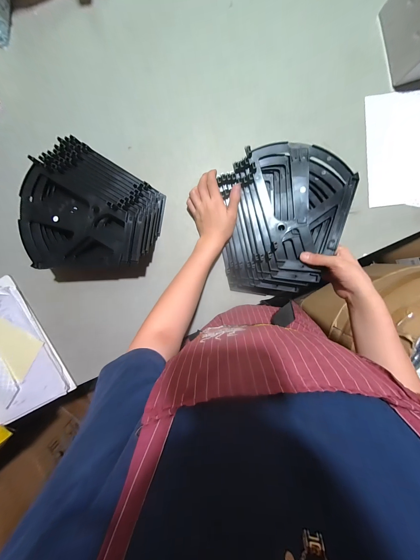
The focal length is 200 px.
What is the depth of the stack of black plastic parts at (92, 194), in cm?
44.6
